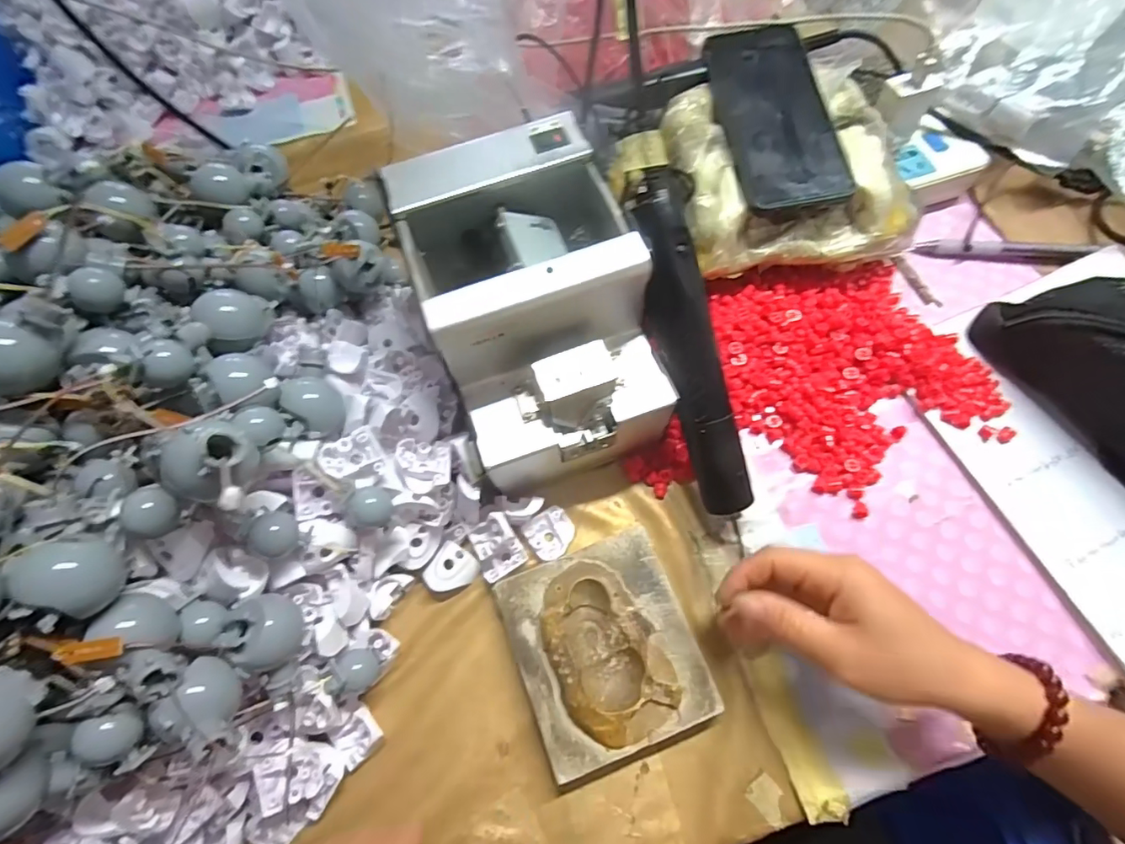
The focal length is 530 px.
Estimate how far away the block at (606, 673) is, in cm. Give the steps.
Edge pixels: (562, 556), (641, 752)
Real size: about 12.9 cm
Size in the image = sqrt((641 - 562)^2 + (752 - 556)^2) = 211 px
Depth = focal length * real size / size in the image = 530 * 12.9 / 211 = 32.4 cm
